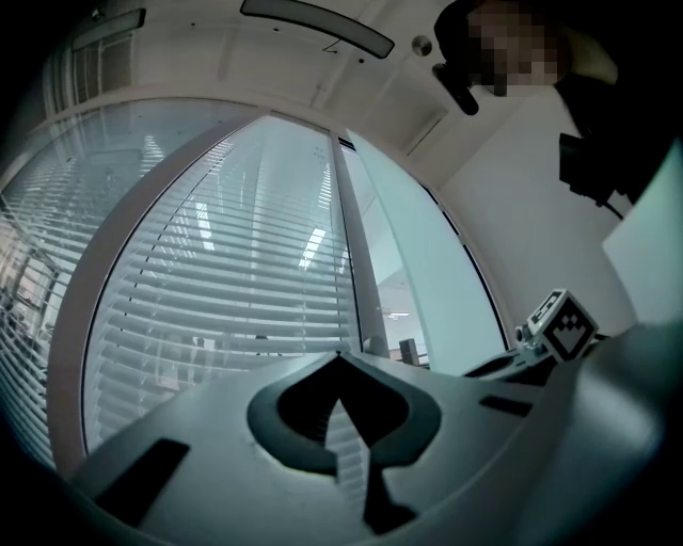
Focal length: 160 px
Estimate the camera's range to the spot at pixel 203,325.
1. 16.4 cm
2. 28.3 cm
1
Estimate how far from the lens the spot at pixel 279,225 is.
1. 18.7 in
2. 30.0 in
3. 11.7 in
3
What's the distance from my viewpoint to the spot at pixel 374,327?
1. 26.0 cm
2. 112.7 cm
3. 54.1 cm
1
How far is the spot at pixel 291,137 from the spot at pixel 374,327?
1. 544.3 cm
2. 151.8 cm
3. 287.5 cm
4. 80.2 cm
4
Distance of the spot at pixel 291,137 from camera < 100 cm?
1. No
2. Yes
2
